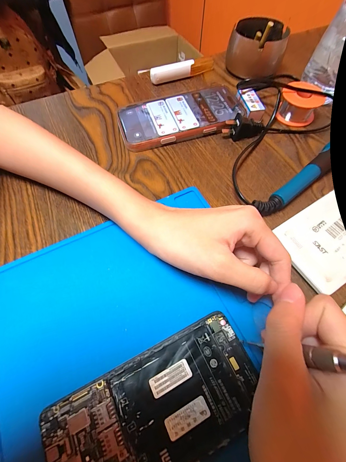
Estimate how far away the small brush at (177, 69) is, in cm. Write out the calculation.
Opposite edges: (149, 77), (213, 62)
Physical size across the line of sight ≈ 10.1 cm
Apparent size = √((213 − 149)² + (77 − 62)²) = 66 px
Focal length ≈ 210 px
Distance = focal length × physical size / apparent size = 210 × 10.1 / 66 = 32.1 cm
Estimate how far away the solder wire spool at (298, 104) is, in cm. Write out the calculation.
Opposite edges: (307, 82), (295, 127)
Physical size across the line of sight ≈ 6.4 cm
Apparent size = √((307 − 295)² + (127 − 82)²) = 47 px
Distance = focal length × physical size / apparent size = 210 × 6.4 / 47 = 28.6 cm
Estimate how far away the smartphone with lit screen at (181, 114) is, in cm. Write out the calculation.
Opposite edges: (121, 134), (243, 105)
Physical size across the line of sight ≈ 16.9 cm
Apparent size = √((243 − 121)² + (134 − 105)²) = 125 px
Distance = focal length × physical size / apparent size = 210 × 16.9 / 125 = 28.4 cm
